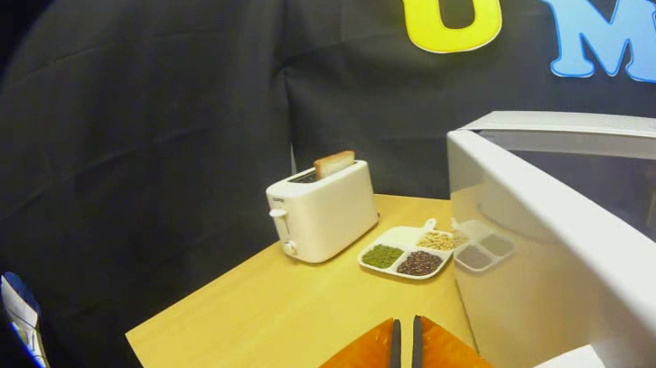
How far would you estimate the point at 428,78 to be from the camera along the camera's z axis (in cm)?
73.8

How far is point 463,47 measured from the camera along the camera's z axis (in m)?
0.651

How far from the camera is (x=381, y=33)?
77.9cm

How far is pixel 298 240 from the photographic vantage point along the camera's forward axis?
527mm

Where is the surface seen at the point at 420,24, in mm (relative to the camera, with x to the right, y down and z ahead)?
(224, -532, 704)

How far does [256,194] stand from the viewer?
967 millimetres

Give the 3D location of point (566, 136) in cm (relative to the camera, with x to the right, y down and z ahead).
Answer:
(24.3, -6.5, 23.3)

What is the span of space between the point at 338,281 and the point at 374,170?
52.4 cm

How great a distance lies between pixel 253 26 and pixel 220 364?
41.01 inches

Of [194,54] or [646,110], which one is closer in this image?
[646,110]

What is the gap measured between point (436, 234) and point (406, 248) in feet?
0.243

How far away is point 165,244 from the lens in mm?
752

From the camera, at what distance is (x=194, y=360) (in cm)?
34.5

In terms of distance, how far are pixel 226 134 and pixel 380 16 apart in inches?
24.26

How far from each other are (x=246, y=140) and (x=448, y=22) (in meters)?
0.720

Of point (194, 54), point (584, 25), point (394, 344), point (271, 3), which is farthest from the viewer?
point (271, 3)

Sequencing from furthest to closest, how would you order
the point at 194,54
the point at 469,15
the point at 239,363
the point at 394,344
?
1. the point at 194,54
2. the point at 469,15
3. the point at 239,363
4. the point at 394,344

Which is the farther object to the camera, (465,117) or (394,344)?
(465,117)

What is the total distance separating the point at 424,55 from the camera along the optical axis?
72.3cm

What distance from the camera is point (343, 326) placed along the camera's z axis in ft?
1.174

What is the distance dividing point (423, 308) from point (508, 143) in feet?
0.883

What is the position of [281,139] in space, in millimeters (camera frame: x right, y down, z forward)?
(-168, -177, 1019)

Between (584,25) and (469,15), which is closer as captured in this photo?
(584,25)
